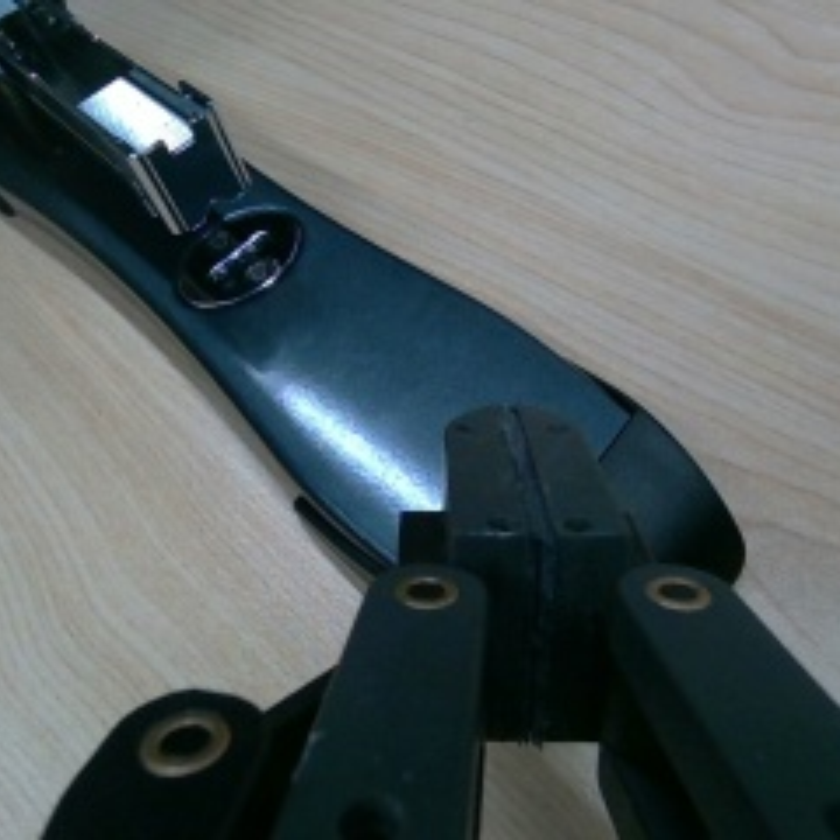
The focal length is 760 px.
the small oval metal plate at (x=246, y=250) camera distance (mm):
153
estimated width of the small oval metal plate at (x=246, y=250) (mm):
23
